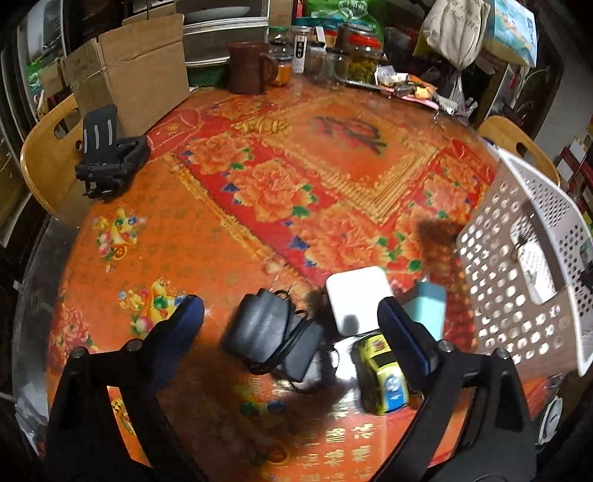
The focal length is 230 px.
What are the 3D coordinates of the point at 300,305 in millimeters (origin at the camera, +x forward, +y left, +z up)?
(178, -8, -59)

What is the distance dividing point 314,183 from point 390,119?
293mm

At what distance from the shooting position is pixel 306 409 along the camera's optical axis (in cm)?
12.9

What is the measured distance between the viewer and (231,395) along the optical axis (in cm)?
13.2

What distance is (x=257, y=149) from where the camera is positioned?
0.962 feet

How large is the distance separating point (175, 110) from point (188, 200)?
0.275m

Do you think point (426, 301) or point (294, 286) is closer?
point (426, 301)

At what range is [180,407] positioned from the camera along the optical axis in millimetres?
119

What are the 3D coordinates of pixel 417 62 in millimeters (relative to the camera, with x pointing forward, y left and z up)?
(769, -643, 863)

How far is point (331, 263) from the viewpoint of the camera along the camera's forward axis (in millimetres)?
203

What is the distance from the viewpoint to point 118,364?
53 mm

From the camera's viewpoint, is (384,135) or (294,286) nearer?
(294,286)

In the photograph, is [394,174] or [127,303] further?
[394,174]

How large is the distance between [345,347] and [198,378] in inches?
4.58

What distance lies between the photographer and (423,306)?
131mm

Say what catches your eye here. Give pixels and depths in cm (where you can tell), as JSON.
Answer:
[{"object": "cardboard box", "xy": [141, 70], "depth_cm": 23.5}, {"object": "brown mug", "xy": [248, 66], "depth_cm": 36.5}, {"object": "light blue block", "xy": [426, 307], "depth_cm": 13.0}, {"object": "yellow toy car", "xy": [381, 375], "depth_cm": 11.8}, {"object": "white square charger", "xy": [357, 298], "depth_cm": 14.6}, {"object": "white perforated basket", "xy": [519, 267]}]

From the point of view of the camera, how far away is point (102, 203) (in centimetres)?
22.3

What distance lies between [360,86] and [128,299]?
0.651 m
